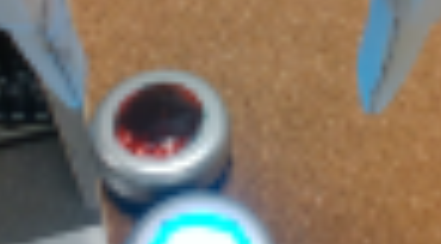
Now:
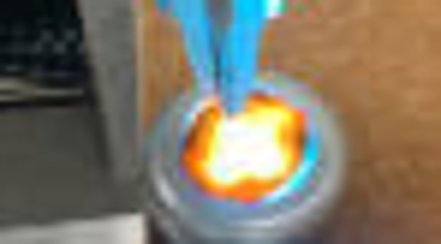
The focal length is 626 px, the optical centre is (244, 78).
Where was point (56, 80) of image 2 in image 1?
[15, 120]
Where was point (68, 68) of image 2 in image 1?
[25, 108]
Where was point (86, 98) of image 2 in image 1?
[47, 134]
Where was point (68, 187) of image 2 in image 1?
[41, 221]
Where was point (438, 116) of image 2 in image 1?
[301, 88]
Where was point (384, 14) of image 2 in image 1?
[260, 21]
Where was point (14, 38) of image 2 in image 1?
out of view
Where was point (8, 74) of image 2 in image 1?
out of view
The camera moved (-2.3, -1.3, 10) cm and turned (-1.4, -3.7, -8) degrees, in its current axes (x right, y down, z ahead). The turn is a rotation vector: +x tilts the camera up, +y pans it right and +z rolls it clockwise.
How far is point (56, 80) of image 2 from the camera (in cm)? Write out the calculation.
In image 1: (15, 120)
Lens distortion: small
With the camera's turn undone = (15, 120) rotated by (1.4, 3.7, 8) degrees = (57, 75)
Parallax in y = 75 - 80 = -5 px, too small to triangulate
Estimated depth: about 163.8 cm
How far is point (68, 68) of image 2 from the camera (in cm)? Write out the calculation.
In image 1: (25, 108)
Lens distortion: small
With the camera's turn undone = (25, 108) rotated by (1.4, 3.7, 8) degrees = (68, 65)
Parallax in y = 65 - 68 = -3 px, too small to triangulate
Estimated depth: about 164.0 cm
